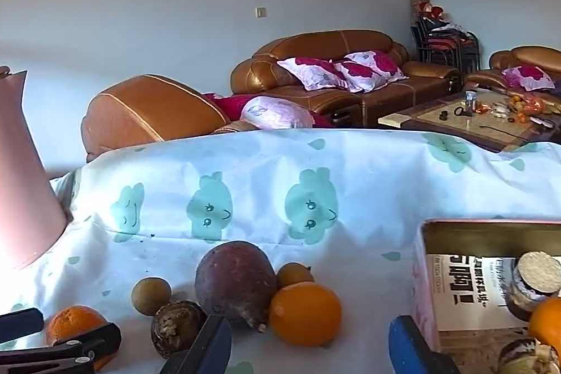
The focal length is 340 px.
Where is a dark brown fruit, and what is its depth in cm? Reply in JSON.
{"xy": [234, 283], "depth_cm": 17.8}
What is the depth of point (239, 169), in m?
0.288
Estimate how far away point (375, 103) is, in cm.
222.0
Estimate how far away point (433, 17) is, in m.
3.252
